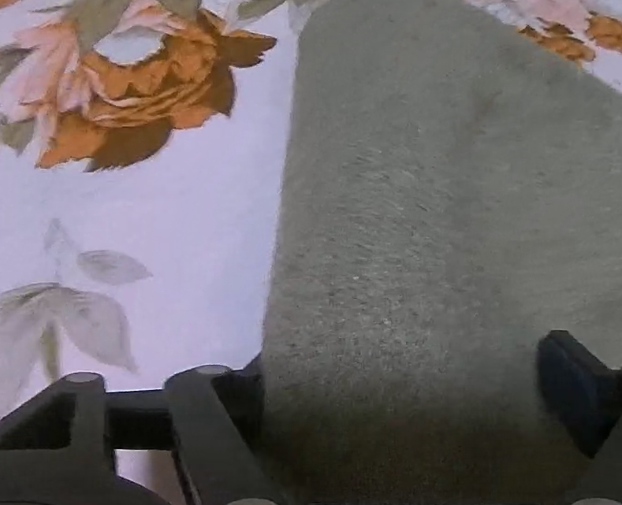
<question>Compute the depth of the pink floral bedsheet at pixel (30, 209) in camera coordinates. I need it in cm. Answer in a sentence.</question>
<answer>The pink floral bedsheet at pixel (30, 209) sits about 20.4 cm away.</answer>
<question>Compute the depth of pixel (8, 442) in camera coordinates. I need it in cm. Answer in a sentence.</question>
<answer>Pixel (8, 442) sits about 8.3 cm away.</answer>
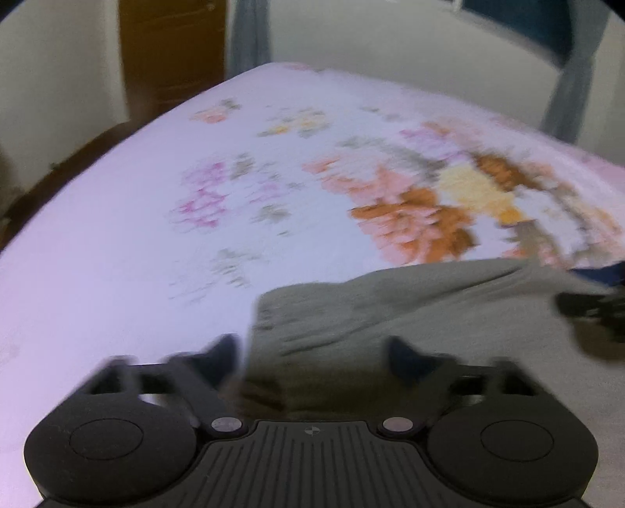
<question>Compute the depth of pixel (168, 249) in camera coordinates. I need it in cm. Answer in a sentence.</question>
<answer>Pixel (168, 249) sits about 16.1 cm away.</answer>
<question>Compute the depth of the pale pink floral-print sheet at pixel (116, 234) in camera coordinates. I need it in cm. Answer in a sentence.</question>
<answer>The pale pink floral-print sheet at pixel (116, 234) sits about 16.2 cm away.</answer>
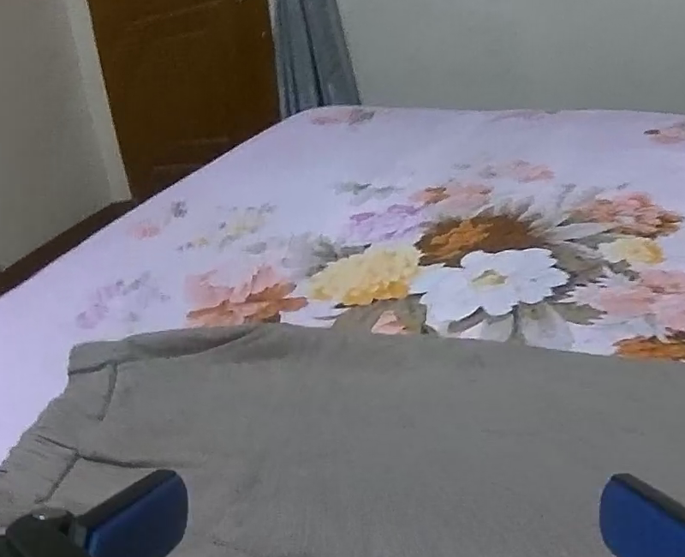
<question>Compute the depth of the pants at pixel (456, 432) in camera coordinates. I need it in cm. Answer in a sentence.</question>
<answer>The pants at pixel (456, 432) sits about 37.7 cm away.</answer>
<question>Compute the depth of pixel (556, 454) in camera coordinates. I need it in cm. Answer in a sentence.</question>
<answer>Pixel (556, 454) sits about 34.1 cm away.</answer>
